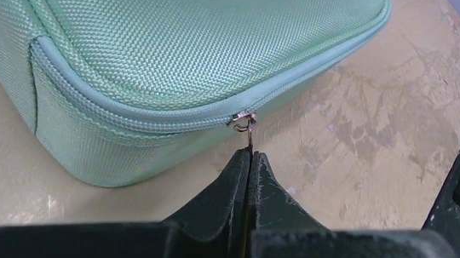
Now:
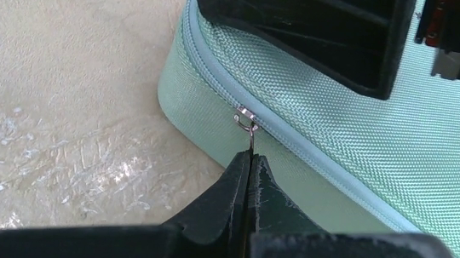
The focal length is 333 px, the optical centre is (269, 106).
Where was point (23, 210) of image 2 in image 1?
out of view
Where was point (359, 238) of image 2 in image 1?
on the gripper
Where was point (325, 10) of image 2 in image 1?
out of view
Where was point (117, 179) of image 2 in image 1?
out of view
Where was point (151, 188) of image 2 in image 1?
out of view
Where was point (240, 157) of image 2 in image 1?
on the gripper
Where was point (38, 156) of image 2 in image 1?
out of view
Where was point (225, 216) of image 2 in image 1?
on the gripper
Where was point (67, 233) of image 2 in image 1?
on the gripper
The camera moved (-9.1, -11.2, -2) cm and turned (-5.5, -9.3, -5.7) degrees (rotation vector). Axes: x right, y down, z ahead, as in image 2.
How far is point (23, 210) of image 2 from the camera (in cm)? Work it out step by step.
In image 1: out of view, so can't triangulate
Depth ≈ 16.4 cm
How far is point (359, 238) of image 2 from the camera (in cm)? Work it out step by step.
In image 1: it moves with the camera, so can't triangulate
Depth ≈ 3.3 cm
